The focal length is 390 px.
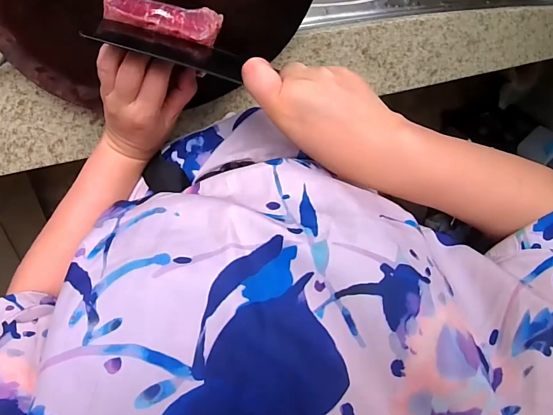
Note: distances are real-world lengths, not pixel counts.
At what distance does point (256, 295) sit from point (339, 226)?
2.47 inches

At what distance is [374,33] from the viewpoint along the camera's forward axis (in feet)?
1.527

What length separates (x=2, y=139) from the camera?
15.29 inches

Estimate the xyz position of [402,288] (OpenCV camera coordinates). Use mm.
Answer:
(69, 45, 202)

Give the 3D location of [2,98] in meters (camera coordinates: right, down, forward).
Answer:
(-0.314, -0.120, 0.360)

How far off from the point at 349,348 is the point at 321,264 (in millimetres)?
49

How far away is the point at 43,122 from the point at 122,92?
175mm

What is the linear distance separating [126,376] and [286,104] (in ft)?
0.692

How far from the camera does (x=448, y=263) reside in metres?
0.280

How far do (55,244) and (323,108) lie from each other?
0.273 m

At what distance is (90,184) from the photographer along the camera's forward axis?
1.148ft

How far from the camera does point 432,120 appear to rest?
2086 millimetres

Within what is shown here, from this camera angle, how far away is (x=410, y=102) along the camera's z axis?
2181 mm

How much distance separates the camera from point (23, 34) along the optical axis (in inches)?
11.73

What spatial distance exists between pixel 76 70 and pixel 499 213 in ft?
1.353

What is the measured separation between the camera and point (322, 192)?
0.265m

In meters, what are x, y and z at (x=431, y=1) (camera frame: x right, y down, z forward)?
(0.253, -0.286, 0.503)

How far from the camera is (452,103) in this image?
6.096 feet
